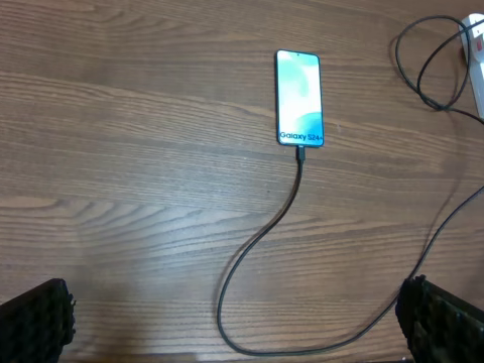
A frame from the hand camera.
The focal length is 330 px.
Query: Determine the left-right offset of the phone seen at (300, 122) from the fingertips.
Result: Best guess: 0.11 meters to the right.
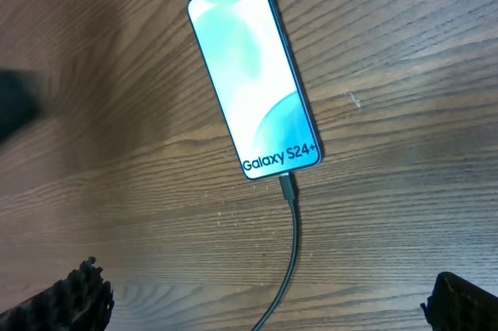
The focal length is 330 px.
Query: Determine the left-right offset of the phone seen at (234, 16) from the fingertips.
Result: Best guess: 0.03 meters to the left.
